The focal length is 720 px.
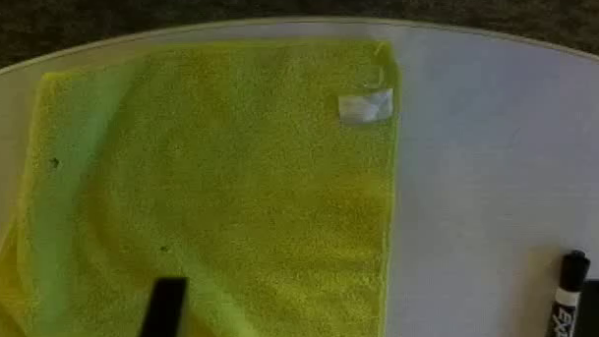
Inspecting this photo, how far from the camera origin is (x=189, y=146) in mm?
497

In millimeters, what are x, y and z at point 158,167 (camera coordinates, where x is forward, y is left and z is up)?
(498, 99, 1)

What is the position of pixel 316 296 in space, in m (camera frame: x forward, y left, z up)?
(0.531, -0.012, -0.095)

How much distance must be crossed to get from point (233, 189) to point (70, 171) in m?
0.11

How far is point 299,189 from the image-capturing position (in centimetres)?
50.7

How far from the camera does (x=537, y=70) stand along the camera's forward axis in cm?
49.1

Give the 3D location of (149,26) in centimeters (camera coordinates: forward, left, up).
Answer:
(121.8, 25.6, 24.1)

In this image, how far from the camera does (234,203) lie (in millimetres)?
506

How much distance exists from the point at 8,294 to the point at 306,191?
0.23 metres

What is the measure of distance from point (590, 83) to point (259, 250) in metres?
0.25

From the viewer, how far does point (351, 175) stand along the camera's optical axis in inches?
19.94

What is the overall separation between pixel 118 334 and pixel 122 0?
0.81 metres

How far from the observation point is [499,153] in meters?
0.51

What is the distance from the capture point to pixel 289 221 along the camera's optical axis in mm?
513

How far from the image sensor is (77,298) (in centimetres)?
51.7

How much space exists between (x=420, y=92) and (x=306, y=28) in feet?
0.29

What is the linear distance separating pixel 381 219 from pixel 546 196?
11.6 centimetres

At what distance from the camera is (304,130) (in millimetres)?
496
